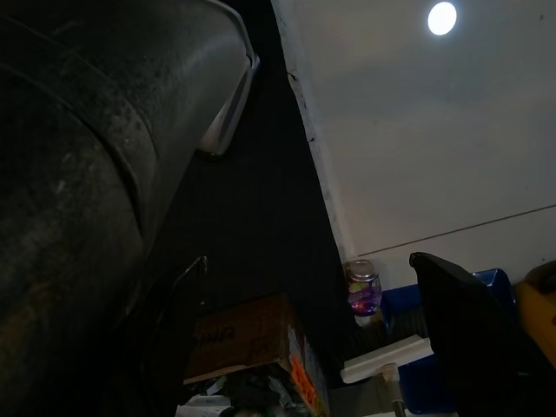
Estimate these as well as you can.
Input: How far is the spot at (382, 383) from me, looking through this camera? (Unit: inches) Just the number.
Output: 29.0
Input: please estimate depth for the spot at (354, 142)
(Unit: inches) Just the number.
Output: 23.6
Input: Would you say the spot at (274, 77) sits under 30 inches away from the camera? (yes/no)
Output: yes
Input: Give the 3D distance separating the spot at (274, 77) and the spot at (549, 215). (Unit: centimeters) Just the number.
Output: 56.6
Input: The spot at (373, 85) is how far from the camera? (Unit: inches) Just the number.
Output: 21.9
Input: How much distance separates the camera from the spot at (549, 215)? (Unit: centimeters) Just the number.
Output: 65.2
